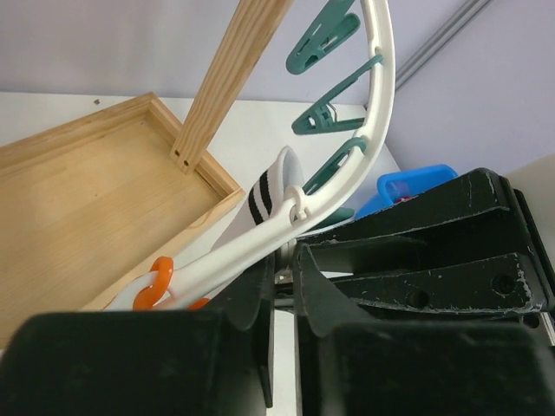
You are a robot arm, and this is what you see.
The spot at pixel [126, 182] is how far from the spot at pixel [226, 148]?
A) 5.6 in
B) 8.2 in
B) 8.2 in
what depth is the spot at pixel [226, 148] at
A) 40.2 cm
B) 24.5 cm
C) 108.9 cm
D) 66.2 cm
D) 66.2 cm
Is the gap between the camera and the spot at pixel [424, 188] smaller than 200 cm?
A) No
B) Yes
B) Yes
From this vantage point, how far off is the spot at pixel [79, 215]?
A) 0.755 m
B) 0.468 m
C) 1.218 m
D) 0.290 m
B) 0.468 m
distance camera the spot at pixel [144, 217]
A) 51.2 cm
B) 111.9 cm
A) 51.2 cm
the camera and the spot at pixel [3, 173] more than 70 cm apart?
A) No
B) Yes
A) No
